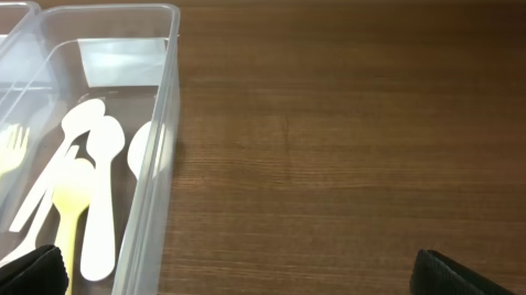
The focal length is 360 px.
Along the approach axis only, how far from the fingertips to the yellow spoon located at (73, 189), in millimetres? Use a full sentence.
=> Looking down the gripper's axis, the fingertips are behind the yellow spoon located at (73, 189) by 170 mm.
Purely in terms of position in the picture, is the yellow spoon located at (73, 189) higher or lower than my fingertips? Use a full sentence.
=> The yellow spoon located at (73, 189) is higher in the picture.
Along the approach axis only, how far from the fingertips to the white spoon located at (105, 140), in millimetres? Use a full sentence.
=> Looking down the gripper's axis, the fingertips are behind the white spoon located at (105, 140) by 223 mm.
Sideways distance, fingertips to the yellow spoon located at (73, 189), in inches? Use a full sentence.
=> Seen from the wrist camera, the yellow spoon located at (73, 189) is offset from the fingertips by 5.3 in to the left.
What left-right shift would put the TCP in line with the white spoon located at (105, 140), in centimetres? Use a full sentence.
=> The TCP must translate sideways to align with the white spoon located at (105, 140), by 12.3 cm to the left.
